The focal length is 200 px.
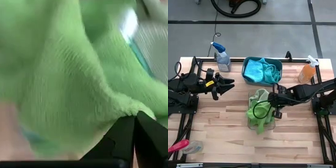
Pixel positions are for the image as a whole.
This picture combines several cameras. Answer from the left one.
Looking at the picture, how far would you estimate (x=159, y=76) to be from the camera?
16.0cm

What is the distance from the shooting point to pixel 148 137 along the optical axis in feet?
0.23

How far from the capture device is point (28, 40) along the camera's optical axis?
15.1 centimetres

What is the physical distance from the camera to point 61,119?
0.428ft

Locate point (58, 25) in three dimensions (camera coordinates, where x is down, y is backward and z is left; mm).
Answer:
(-39, -135, 16)

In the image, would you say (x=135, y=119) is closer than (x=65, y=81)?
Yes

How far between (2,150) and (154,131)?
9.89 inches

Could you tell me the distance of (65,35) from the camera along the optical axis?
0.13 m

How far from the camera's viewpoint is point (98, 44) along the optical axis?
14.9 centimetres

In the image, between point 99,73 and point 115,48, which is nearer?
point 99,73

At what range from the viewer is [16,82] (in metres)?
0.15

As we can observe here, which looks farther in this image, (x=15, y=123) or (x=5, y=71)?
(x=15, y=123)

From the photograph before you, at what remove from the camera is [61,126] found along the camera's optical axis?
13.1 cm

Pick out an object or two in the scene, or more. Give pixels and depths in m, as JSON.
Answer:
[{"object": "top green towel", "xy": [125, 102], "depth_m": 0.103}]

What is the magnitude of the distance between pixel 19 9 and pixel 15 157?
0.20 metres

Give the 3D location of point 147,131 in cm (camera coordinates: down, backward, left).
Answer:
(1.9, -7.5, -2.5)

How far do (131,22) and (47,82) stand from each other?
0.09 m

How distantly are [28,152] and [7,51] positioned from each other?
16.5 centimetres
